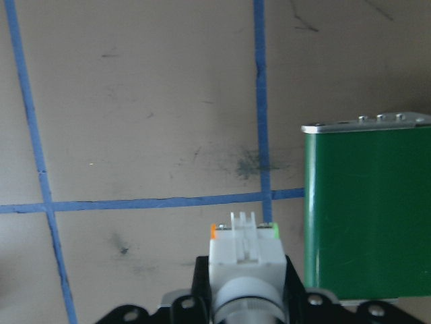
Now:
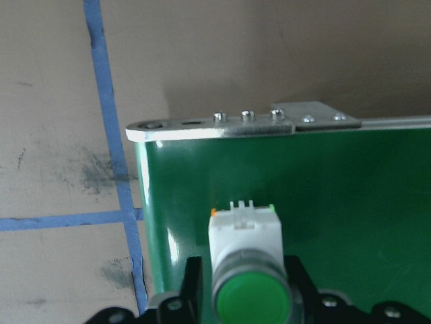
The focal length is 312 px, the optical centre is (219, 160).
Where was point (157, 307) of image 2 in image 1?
on the gripper
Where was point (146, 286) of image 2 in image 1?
hidden
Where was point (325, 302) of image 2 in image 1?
on the gripper
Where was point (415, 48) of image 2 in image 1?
out of view
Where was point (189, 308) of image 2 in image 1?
on the gripper
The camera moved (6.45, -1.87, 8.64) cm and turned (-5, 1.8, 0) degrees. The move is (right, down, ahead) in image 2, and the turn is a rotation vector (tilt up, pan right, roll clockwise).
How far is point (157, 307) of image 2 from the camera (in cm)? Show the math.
Match in image 1: it moves with the camera, so can't triangulate
Depth by eye ≈ 11.2 cm
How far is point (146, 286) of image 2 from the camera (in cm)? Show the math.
Match in image 1: hidden, so can't triangulate
Depth by eye ≈ 26.1 cm
